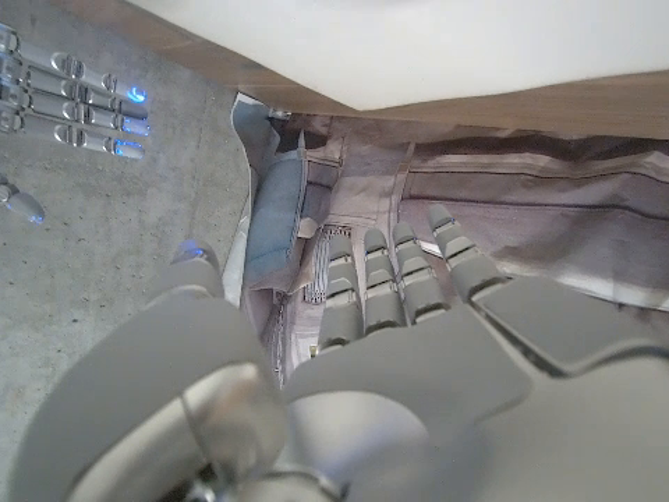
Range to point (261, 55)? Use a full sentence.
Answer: The z-distance from the camera to point (261, 55) is 49.8 cm.
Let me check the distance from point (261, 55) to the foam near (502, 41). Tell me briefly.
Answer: Straight-line distance, point (261, 55) to the foam near (502, 41): 36.2 cm.
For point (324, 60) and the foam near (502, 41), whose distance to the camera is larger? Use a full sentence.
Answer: Of point (324, 60) and the foam near (502, 41), the one sitting further away is point (324, 60).
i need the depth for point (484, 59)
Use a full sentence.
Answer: Point (484, 59) sits 30.9 cm from the camera.
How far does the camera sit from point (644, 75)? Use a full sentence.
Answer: The photo places point (644, 75) at a depth of 26.7 cm.
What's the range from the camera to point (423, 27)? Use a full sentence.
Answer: In camera coordinates, point (423, 27) has a depth of 29.0 cm.
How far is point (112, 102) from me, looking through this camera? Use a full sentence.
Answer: From the lens, point (112, 102) is about 33.7 cm away.
